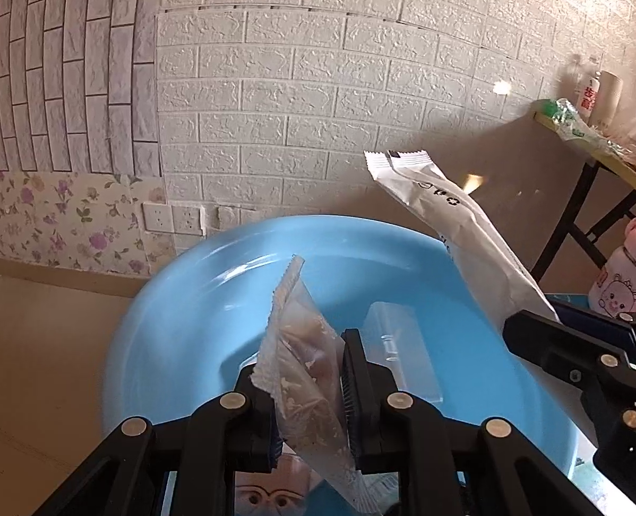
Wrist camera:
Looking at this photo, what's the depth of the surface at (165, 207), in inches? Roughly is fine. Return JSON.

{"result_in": 30}

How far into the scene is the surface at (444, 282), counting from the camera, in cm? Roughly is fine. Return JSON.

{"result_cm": 24}

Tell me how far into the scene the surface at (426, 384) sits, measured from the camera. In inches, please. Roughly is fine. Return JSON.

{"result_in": 7}

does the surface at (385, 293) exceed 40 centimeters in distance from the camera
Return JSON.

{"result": false}

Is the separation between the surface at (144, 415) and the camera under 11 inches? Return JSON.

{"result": true}

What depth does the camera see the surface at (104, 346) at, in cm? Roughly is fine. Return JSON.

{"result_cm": 84}

